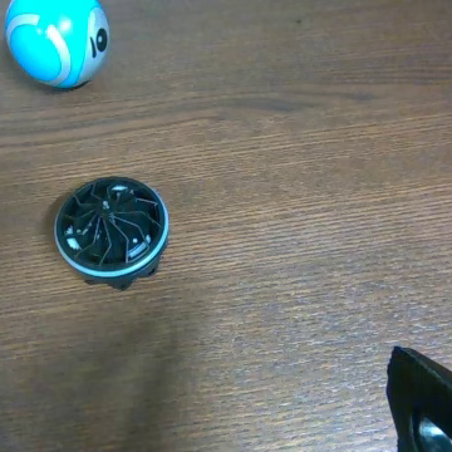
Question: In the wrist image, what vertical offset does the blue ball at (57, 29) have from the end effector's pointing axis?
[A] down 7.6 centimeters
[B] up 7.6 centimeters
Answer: [B]

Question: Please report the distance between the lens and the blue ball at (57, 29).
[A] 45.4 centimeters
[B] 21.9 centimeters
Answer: [B]

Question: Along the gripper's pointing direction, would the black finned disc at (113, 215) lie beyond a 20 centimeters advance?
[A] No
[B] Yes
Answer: [A]

